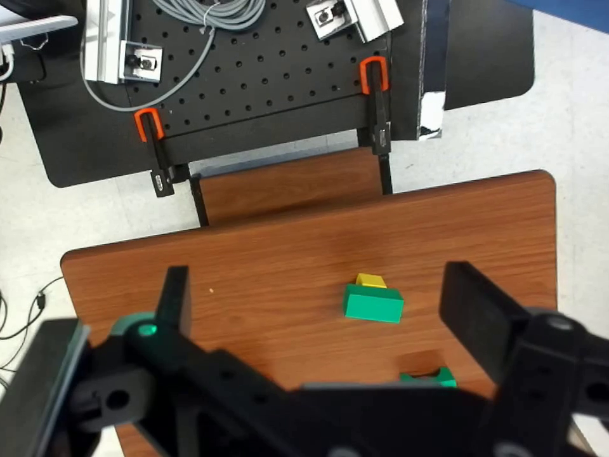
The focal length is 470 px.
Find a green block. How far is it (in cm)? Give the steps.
Position in the image: (373, 305)
Edges: (344, 300), (402, 307)
Apparent span = √((402 − 344)² + (307 − 300)²) = 58 px
True span ≈ 6.4 cm
Distance from the camera = focal length × true span ÷ apparent span = 470 × 6.4 ÷ 58 = 51.9 cm
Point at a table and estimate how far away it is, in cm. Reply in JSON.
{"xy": [276, 278], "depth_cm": 58.6}
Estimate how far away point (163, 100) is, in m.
0.582
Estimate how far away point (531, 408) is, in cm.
7.9
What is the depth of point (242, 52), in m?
0.553
